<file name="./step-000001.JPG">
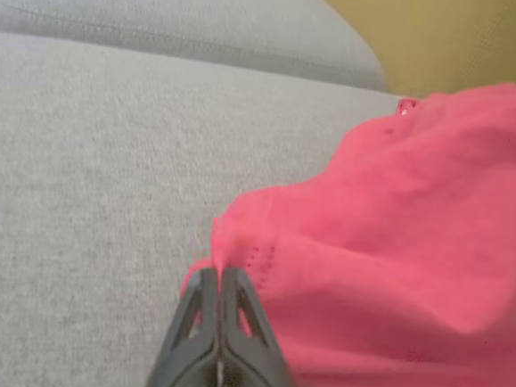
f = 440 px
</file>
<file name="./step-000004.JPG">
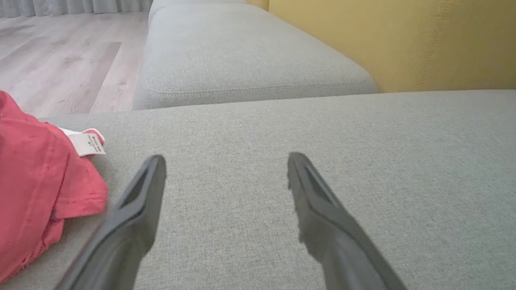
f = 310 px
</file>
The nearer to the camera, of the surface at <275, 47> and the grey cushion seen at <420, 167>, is the grey cushion seen at <420, 167>.
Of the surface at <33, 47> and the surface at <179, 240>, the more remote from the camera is the surface at <33, 47>.
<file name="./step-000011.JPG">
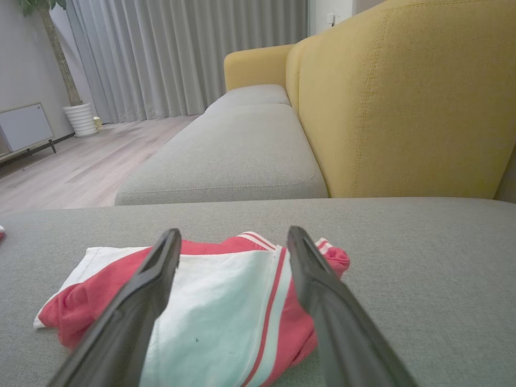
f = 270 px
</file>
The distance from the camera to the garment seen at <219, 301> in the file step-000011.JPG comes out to 178 millimeters.
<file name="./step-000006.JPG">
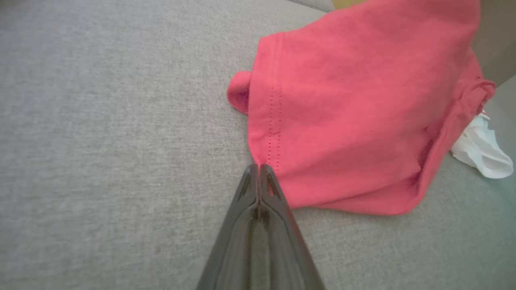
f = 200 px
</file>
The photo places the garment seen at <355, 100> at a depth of 111 millimeters.
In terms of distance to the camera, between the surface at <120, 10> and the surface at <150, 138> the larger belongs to the surface at <120, 10>.
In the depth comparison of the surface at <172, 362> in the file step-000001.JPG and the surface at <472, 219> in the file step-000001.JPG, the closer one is the surface at <172, 362> in the file step-000001.JPG.
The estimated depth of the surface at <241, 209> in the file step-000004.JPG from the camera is 276 millimeters.
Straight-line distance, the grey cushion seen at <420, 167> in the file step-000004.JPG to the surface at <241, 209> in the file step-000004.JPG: 200 millimeters.
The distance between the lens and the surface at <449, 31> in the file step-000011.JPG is 449 millimeters.
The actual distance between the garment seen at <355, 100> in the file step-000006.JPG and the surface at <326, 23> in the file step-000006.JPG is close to 53 millimeters.
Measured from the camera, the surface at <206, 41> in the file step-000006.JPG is 151 millimeters away.
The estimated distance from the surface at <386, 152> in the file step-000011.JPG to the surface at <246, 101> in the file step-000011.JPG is 1393 millimeters.
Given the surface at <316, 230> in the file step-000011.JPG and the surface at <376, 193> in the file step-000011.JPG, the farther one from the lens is the surface at <376, 193> in the file step-000011.JPG.
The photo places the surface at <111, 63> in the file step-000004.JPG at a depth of 1793 millimeters.
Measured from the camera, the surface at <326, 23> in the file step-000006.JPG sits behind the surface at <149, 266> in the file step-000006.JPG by 45 millimeters.
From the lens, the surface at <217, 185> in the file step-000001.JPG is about 225 millimeters away.
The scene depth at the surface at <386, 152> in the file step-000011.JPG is 534 millimeters.
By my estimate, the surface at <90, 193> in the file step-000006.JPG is 79 millimeters from the camera.
